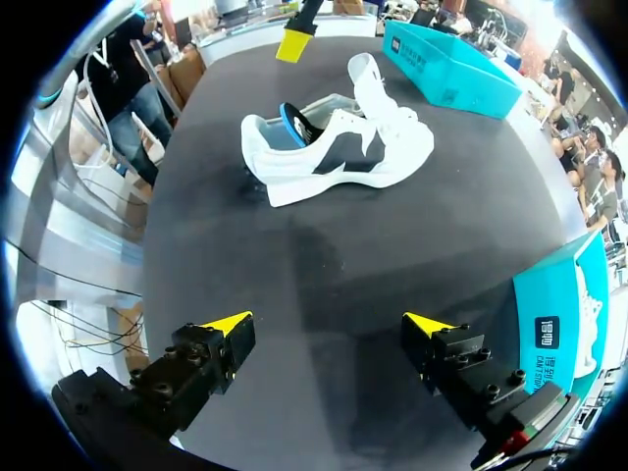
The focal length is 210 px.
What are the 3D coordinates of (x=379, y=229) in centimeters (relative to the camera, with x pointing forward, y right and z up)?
(27.7, 7.0, 1.7)

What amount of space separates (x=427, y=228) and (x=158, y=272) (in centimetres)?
44.0

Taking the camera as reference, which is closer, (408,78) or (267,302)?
(267,302)

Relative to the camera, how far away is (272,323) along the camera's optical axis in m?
0.242

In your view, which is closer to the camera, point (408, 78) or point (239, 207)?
point (239, 207)

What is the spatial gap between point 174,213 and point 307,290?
0.277 m

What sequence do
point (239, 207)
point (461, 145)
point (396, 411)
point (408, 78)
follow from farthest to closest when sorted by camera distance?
1. point (408, 78)
2. point (461, 145)
3. point (239, 207)
4. point (396, 411)

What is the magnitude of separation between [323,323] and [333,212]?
5.86 inches

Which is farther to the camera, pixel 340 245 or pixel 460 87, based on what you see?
pixel 460 87

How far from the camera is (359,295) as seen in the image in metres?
0.251

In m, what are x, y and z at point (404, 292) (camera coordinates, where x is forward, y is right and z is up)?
(0.250, 0.100, -0.067)

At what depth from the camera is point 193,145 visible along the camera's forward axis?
341 millimetres

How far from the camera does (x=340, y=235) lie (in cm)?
27.5

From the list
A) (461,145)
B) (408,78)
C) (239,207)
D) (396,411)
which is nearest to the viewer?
(396,411)

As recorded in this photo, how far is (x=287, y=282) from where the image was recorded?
0.258 meters

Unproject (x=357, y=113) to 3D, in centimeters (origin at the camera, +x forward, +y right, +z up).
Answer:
(21.7, 3.7, 15.8)

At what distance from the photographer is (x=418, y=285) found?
25.3 cm

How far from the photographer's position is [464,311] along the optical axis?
0.238 m

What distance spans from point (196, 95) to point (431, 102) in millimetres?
659

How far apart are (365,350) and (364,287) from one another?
0.268 feet

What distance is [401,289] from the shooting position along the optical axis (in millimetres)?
251

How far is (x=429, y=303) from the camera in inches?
9.63

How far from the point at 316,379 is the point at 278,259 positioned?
0.166 m
